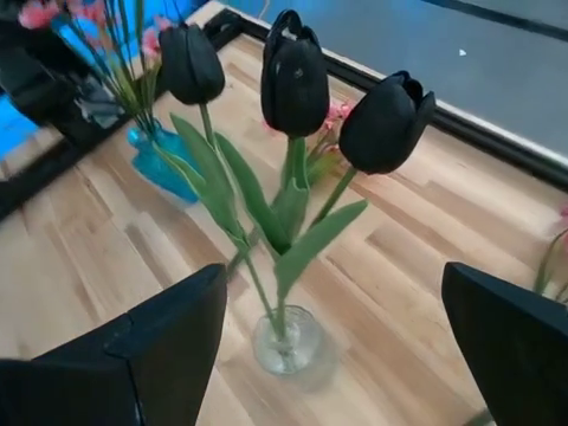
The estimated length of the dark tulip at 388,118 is 4.5 centimetres.
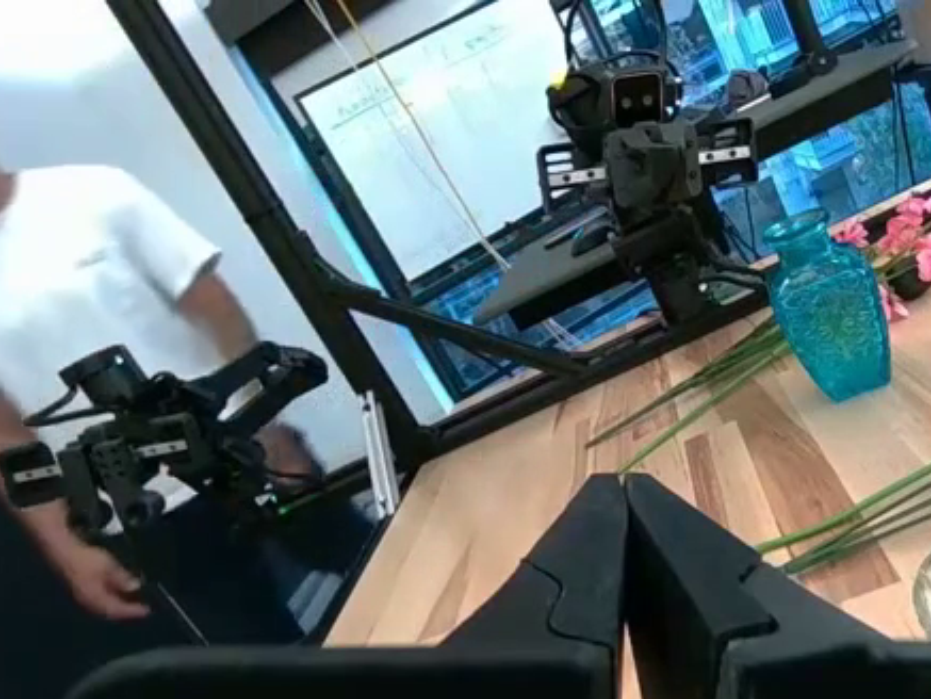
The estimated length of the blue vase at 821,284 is 12.9 centimetres.
